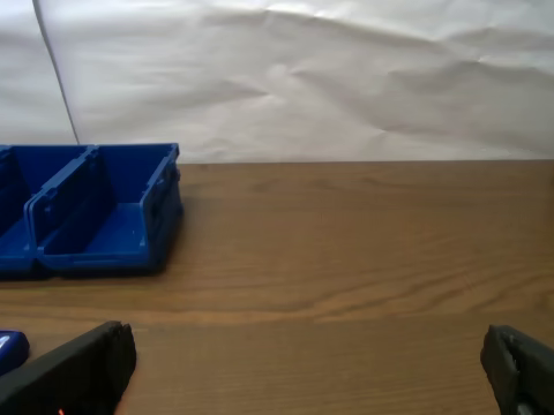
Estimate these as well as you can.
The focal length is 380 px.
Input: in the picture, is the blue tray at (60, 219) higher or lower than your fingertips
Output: higher
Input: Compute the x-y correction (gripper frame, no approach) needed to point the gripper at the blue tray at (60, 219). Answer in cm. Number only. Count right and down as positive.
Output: -24.9, 10.7
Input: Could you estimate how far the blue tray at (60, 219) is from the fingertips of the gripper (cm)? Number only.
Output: 36.2
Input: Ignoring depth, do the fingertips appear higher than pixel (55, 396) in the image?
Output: yes
